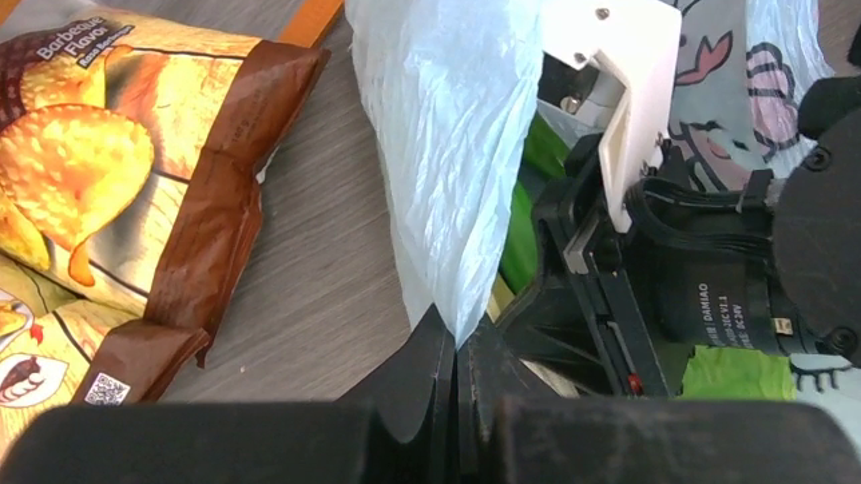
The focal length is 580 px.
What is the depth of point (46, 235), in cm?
27.2
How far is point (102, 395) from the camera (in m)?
0.263
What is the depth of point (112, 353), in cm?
26.4
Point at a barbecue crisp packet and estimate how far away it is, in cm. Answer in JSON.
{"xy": [100, 173], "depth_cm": 26.6}
